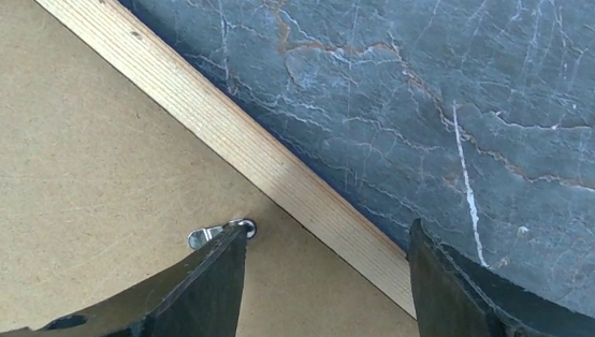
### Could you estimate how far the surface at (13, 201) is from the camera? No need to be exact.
about 6 in

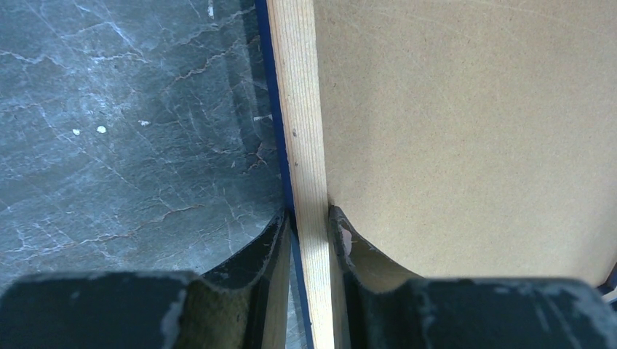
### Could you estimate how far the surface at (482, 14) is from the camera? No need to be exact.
about 5 in

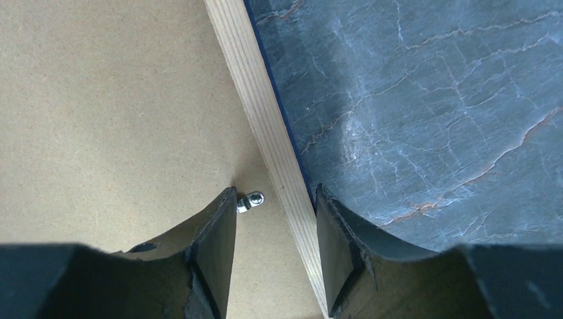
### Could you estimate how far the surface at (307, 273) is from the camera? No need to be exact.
about 7 in

